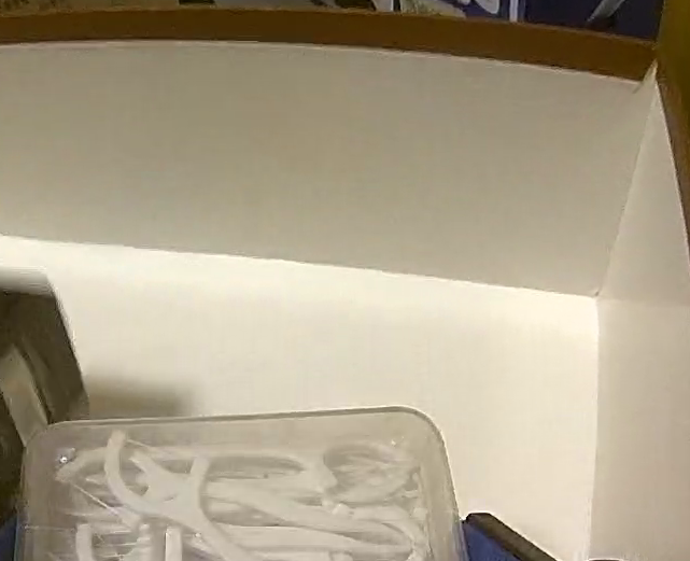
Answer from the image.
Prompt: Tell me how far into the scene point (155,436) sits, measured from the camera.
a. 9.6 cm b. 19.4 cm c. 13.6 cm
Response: c

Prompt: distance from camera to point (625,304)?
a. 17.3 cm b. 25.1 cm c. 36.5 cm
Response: b

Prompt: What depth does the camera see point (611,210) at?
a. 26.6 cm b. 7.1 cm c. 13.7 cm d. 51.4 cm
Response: a

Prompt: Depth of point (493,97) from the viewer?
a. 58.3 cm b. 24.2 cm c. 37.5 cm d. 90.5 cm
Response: b

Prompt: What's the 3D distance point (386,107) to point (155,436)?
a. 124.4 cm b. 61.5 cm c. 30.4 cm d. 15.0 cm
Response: d

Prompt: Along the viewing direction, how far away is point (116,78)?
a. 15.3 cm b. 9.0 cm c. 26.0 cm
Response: c

